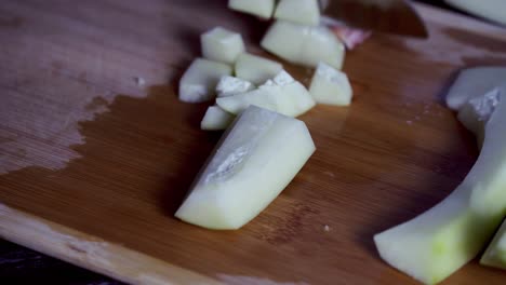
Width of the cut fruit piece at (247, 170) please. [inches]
Just about 1.3 in.
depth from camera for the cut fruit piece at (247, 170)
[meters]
The camera is 0.419 m from the cut fruit piece at (247, 170).
